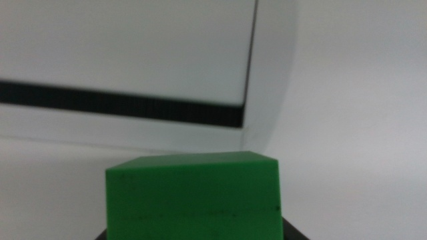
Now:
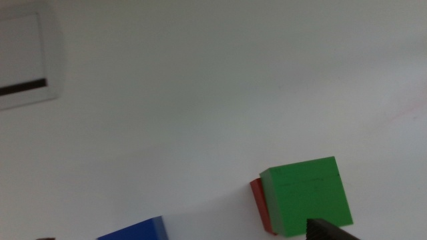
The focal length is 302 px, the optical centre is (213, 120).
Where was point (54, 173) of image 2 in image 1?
out of view
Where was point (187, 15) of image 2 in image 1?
out of view
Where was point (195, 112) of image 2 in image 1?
out of view
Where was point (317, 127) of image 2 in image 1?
out of view
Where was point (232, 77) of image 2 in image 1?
out of view
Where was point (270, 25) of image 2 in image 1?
out of view
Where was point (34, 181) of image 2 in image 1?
out of view
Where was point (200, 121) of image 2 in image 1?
out of view
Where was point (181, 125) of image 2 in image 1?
out of view
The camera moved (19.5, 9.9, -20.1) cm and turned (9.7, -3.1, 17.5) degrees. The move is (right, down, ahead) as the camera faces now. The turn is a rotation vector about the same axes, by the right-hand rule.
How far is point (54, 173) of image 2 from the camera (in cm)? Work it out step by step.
Match in image 1: out of view, so can't triangulate
Estimated depth ≈ 33.3 cm
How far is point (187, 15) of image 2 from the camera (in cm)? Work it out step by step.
Match in image 1: out of view, so can't triangulate
Estimated depth ≈ 35.1 cm
